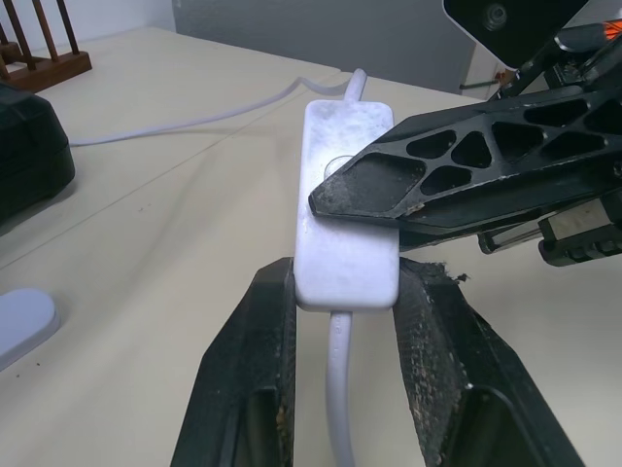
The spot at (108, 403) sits 16 centimetres from the camera.
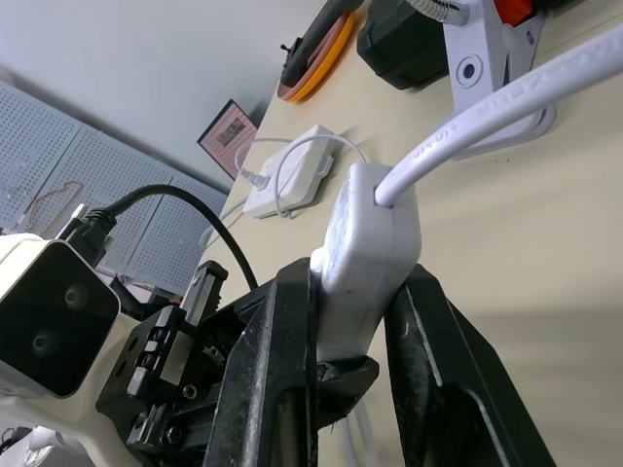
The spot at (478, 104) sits 6 centimetres from the camera.
